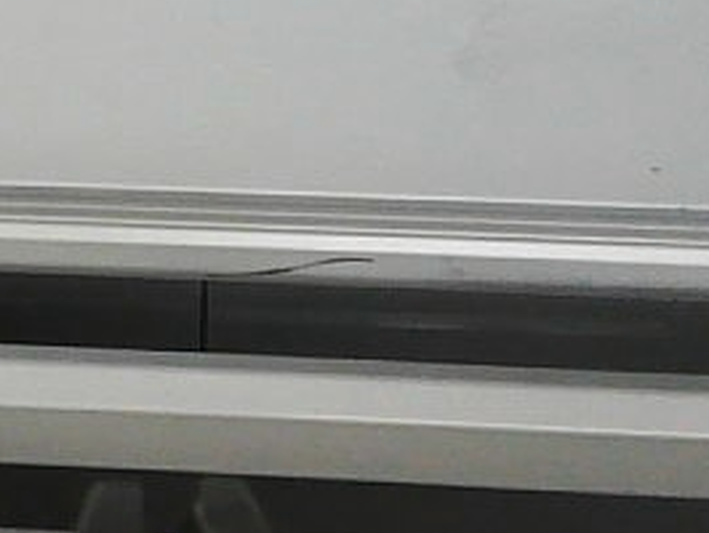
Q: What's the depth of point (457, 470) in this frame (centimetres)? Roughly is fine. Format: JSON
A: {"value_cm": 30}
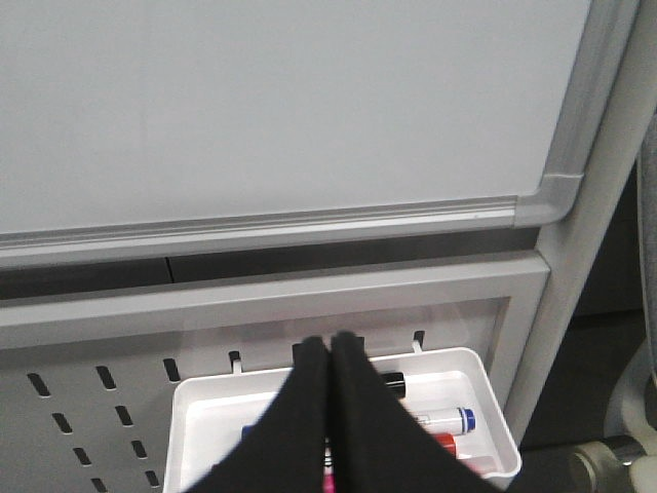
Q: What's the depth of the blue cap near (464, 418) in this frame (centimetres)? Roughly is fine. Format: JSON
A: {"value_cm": 31}
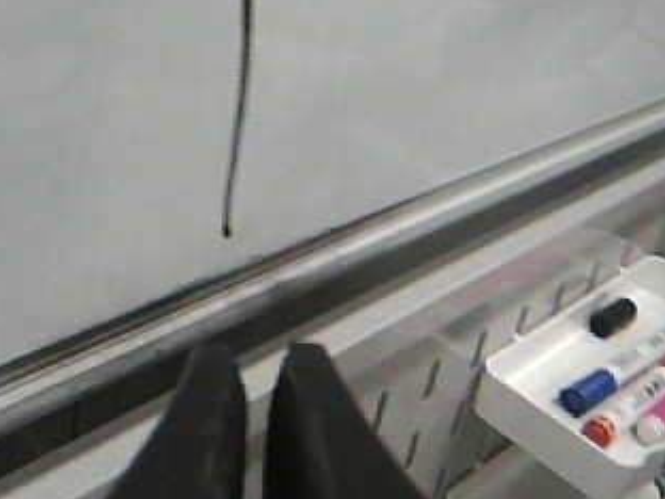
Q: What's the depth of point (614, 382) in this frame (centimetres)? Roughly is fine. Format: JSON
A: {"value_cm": 57}
